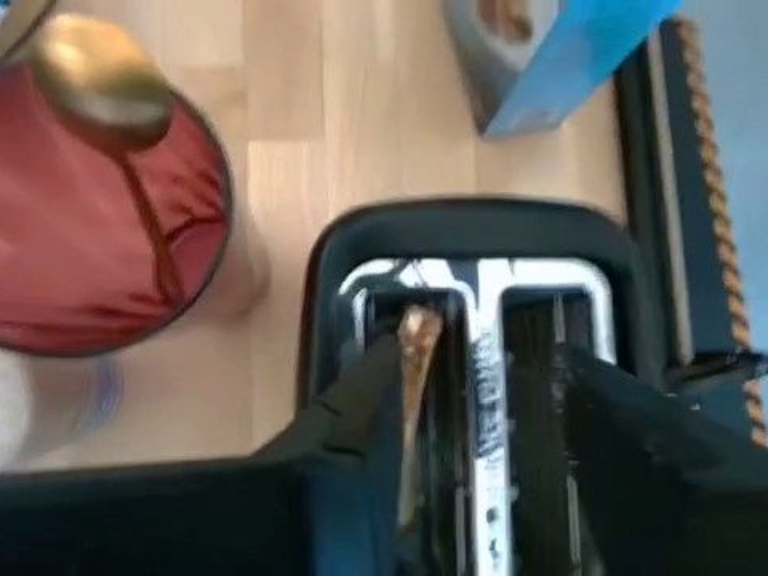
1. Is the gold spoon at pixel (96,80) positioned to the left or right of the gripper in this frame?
left
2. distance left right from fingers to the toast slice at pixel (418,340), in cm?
1.6 cm to the left
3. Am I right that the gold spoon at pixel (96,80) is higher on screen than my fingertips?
yes
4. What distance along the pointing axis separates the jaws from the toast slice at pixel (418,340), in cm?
4.4 cm
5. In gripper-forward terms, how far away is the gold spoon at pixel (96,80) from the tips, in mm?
65 mm
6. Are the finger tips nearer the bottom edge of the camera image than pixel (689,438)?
no
